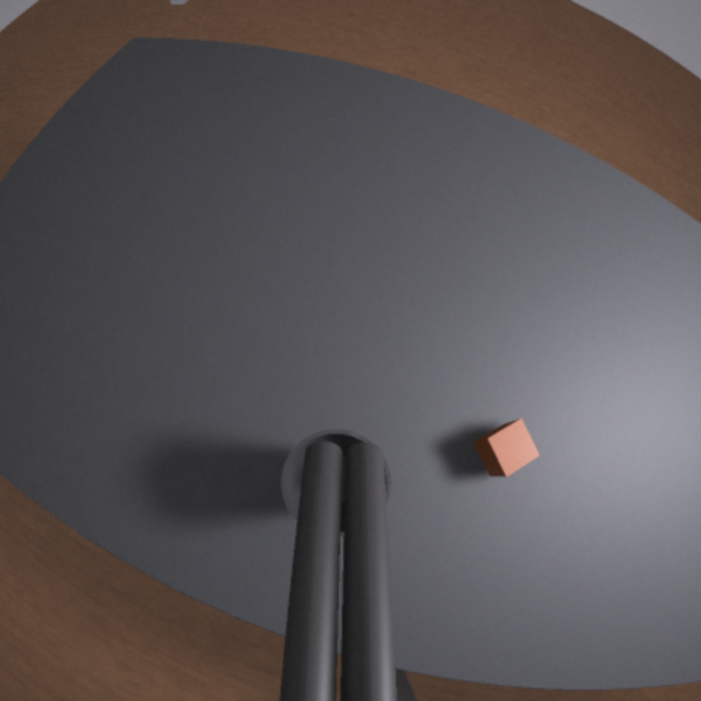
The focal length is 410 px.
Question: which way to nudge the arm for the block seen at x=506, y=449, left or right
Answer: right

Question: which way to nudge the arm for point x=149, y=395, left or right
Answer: left

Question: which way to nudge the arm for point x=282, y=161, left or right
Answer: left

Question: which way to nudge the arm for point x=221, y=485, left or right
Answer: left

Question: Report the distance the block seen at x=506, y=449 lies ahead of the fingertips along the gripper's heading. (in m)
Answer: 0.161 meters

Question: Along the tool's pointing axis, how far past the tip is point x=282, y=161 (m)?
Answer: 0.435 meters

